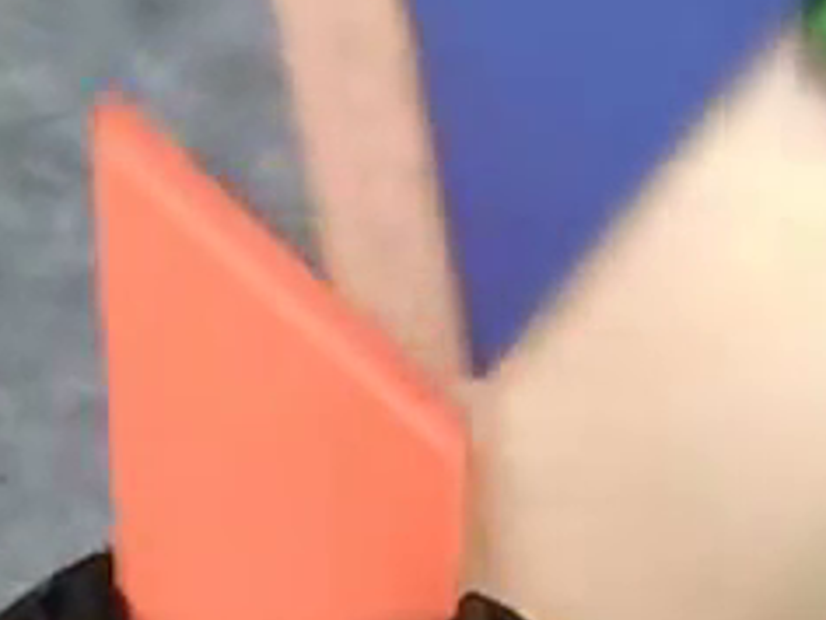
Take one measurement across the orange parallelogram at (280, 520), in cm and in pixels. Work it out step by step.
True size ~ 3.0 cm
Opposite edges: (112, 531), (468, 509)
Size in pixels = sqrt((468 - 112)**2 + (531 - 509)**2) = 357 px
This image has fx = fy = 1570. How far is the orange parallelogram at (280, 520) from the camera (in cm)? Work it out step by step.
Depth = focal length * true size / size in pixels = 1570 * 3.0 / 357 = 13.2 cm
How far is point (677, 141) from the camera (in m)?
0.124
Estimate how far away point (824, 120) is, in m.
0.123
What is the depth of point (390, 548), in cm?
12.5
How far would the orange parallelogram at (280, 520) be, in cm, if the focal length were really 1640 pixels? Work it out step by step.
Depth = focal length * true size / size in pixels = 1640 * 3.0 / 357 = 13.8 cm
